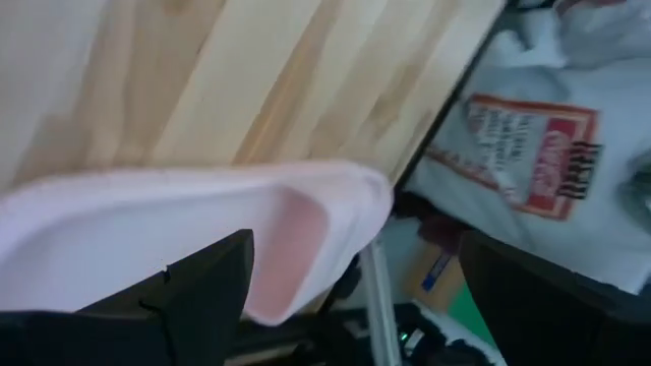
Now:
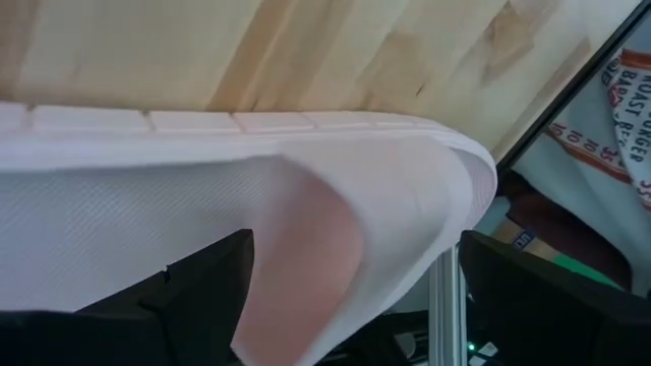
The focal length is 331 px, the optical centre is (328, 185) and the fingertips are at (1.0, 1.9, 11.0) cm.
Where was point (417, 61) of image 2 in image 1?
[335, 132]
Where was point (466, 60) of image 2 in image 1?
[362, 128]
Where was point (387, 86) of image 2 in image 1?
[320, 146]
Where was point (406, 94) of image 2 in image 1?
[332, 149]
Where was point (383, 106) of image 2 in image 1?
[320, 157]
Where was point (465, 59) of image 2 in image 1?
[362, 128]
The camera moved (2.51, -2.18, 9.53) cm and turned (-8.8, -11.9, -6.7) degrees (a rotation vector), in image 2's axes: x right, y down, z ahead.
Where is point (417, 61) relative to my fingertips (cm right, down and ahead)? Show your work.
Same point in image 1: (335, 132)
Lens distortion: small
With the camera's turn undone = (335, 132) rotated by (8.8, 11.9, 6.7) degrees = (416, 81)
Shift in y = 81 − 61 = 20 px
Pixels from centre = 81 − 185 = -104 px
Depth = (focal length × move down − pixels from centre × move ahead) ÷ shift = (331 × (-2.18) − (-104) × 9.53) ÷ 20 = (-721.58 − (-991.12)) ÷ 20 = 269.54 ÷ 20 = 13.5 cm
Right of the camera = (x − centre x) × depth ÷ focal length = (417 − 328) × 13.5 ÷ 331 = 3.6 cm
Down from the camera = (y − centre y) × depth ÷ focal length = (61 − 185) × 13.5 ÷ 331 = -5.1 cm
From the fingertips = (right, down, depth) − fingertips = (3.6, -5.1, 13.5) − (1.0, 1.9, 11.0) = (2.6, -7.0, 2.5) cm
Between the fingers? no
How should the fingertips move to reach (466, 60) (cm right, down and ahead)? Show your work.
Same point in image 1: (362, 128)
Lens distortion: small
With the camera's turn undone = (362, 128) rotated by (8.8, 11.9, 6.7) degrees = (447, 79)
Shift in x = 447 − 466 = -19 px
Pixels from centre = 447 − 328 = 119 px
Depth = (focal length × move right − pixels from centre × move ahead) ÷ shift = (331 × 2.51 − 119 × 9.53) ÷ (-19) = (830.81 − 1134.07) ÷ (-19) = -303.26 ÷ (-19) = 16.0 cm
Right of the camera = (x − centre x) × depth ÷ focal length = (466 − 328) × 16.0 ÷ 331 = 6.7 cm
Down from the camera = (y − centre y) × depth ÷ focal length = (60 − 185) × 16.0 ÷ 331 = -6.0 cm
From the fingertips = (right, down, depth) − fingertips = (6.7, -6.0, 16.0) − (1.0, 1.9, 11.0) = (5.7, -7.9, 5.0) cm
Between the fingers? no
